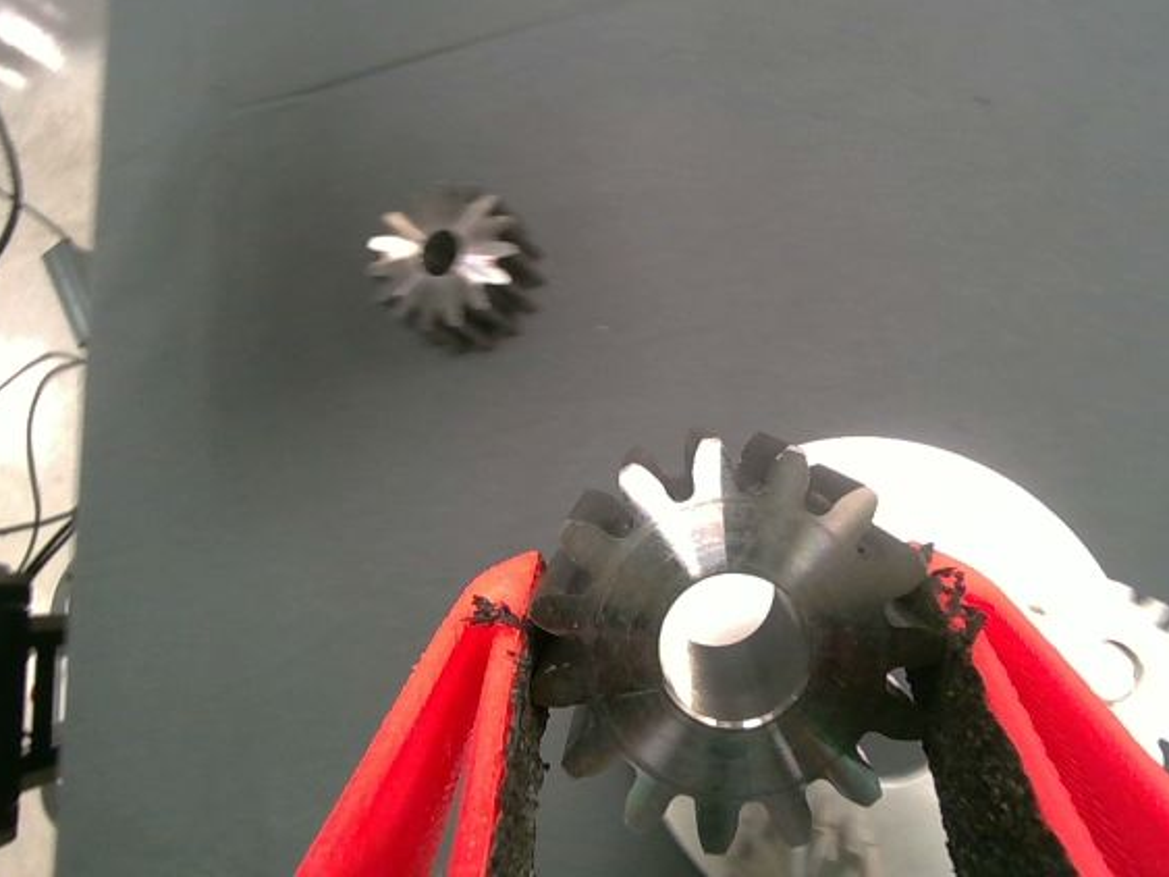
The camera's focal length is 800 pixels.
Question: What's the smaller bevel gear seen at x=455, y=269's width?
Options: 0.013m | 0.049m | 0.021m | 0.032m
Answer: 0.049m

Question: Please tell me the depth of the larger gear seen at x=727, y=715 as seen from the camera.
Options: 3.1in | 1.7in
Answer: 3.1in

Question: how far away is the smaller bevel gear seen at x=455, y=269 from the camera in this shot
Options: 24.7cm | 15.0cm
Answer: 24.7cm

